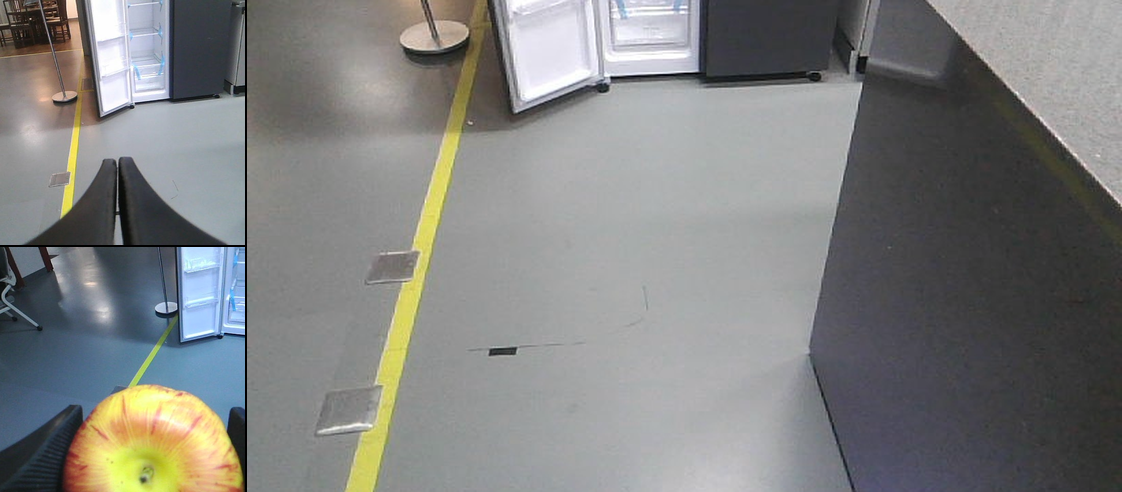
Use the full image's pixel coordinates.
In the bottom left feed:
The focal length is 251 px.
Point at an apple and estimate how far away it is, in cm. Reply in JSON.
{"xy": [153, 443], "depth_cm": 9.1}
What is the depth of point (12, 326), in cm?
288.5
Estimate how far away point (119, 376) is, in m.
2.016
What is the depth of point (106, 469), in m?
0.088
